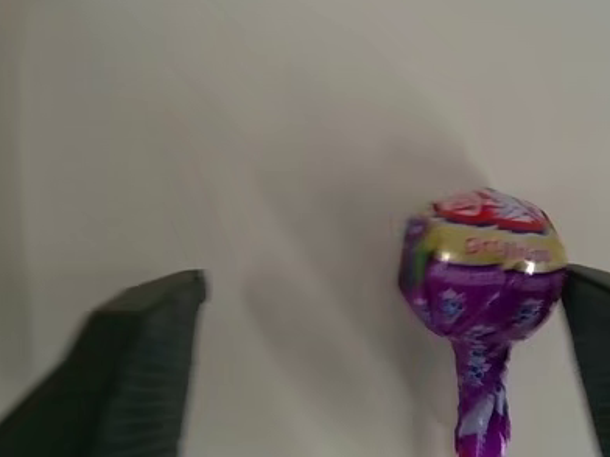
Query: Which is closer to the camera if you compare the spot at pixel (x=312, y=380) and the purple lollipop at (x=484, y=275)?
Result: the purple lollipop at (x=484, y=275)
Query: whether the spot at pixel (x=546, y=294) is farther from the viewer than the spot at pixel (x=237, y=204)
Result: nope
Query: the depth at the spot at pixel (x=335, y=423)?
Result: 117 mm
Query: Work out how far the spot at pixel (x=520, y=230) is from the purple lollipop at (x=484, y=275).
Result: 10 mm
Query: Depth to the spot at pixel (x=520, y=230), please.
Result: 96 mm
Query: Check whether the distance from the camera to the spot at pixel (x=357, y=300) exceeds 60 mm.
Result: yep
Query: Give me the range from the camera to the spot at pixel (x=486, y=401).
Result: 103 mm
